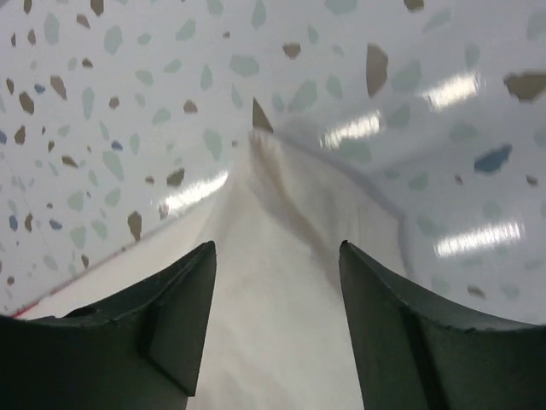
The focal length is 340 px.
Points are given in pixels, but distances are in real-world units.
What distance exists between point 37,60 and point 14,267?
0.207 m

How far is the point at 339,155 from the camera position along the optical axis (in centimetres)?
20.3

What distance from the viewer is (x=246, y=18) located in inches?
7.93

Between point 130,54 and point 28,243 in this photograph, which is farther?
point 28,243

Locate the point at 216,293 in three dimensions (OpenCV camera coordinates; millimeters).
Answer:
(-49, 64, 259)

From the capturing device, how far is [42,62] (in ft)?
0.856

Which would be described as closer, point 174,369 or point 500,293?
point 174,369

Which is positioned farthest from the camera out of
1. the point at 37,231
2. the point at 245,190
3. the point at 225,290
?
the point at 37,231

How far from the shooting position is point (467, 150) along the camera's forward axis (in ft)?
0.591

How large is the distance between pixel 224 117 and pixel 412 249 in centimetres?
14.6

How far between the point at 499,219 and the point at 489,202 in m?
0.011

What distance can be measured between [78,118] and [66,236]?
0.108 m

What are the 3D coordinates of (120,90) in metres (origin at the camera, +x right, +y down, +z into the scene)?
(-0.116, -0.088, 0.243)

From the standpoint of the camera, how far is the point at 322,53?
19.2cm

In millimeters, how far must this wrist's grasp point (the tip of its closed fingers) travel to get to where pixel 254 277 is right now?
101

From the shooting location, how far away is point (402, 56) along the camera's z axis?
0.179 m

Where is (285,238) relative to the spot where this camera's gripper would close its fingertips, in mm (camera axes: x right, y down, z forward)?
(5, 1, 79)

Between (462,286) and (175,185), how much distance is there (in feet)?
0.665

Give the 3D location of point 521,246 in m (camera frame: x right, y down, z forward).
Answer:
(0.133, 0.020, 0.183)

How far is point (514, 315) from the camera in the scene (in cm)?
19.2

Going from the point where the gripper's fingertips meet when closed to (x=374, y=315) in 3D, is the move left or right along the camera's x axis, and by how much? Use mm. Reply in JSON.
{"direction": "right", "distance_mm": 28}

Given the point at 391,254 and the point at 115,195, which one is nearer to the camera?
the point at 391,254

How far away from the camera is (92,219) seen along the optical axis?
0.931 feet

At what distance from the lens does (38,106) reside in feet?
0.897

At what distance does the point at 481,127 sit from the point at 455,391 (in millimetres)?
159

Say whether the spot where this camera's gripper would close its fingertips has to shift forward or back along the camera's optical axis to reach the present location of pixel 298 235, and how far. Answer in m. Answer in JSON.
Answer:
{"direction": "forward", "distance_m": 0.075}

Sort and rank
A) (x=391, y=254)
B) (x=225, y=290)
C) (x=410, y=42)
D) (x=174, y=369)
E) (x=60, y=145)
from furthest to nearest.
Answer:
(x=60, y=145)
(x=225, y=290)
(x=391, y=254)
(x=410, y=42)
(x=174, y=369)
